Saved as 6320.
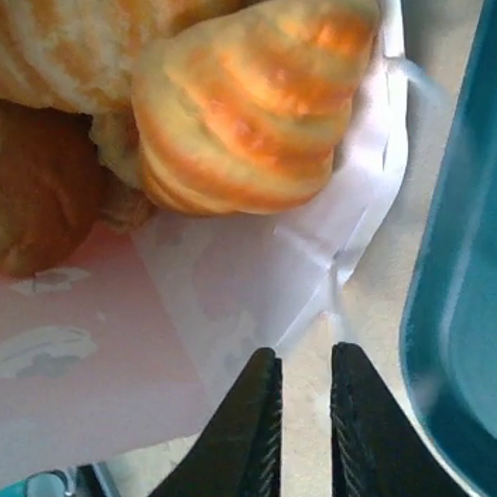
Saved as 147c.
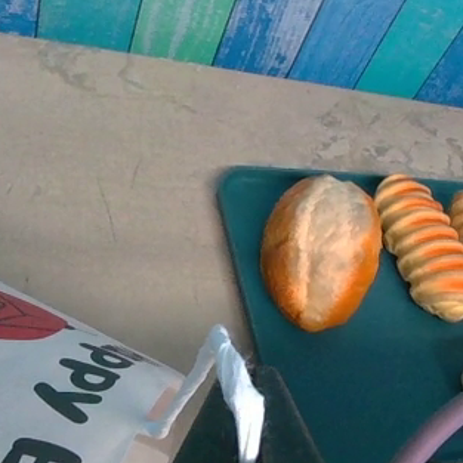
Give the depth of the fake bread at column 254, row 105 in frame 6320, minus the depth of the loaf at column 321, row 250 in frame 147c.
-0.283 metres

